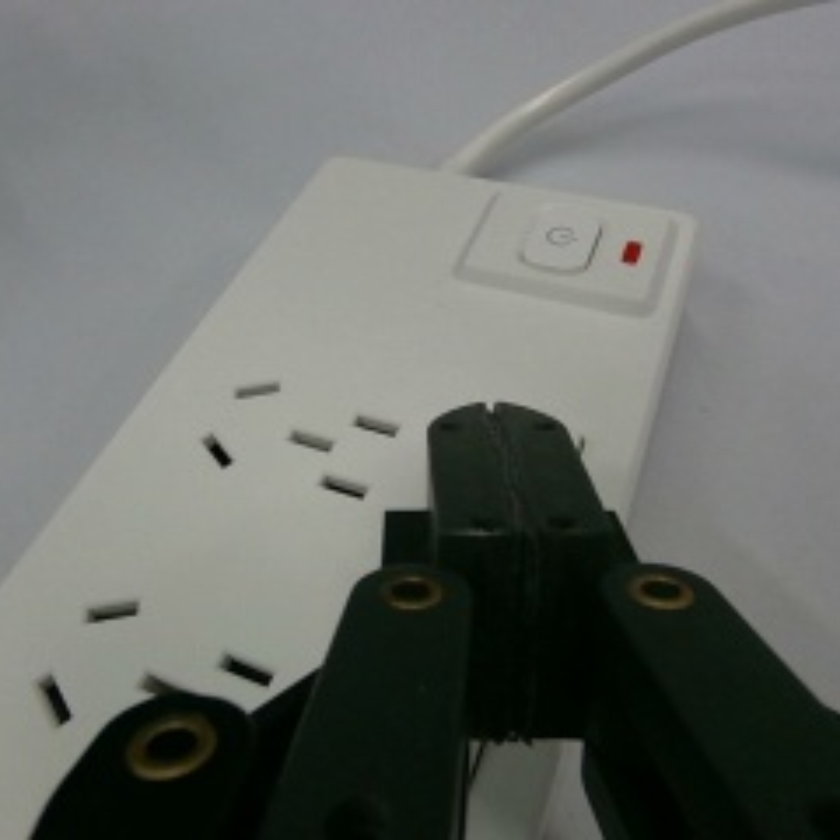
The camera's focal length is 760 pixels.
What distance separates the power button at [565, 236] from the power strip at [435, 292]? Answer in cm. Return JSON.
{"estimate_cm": 2.8}
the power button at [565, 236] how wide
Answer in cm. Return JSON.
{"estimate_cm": 1.3}
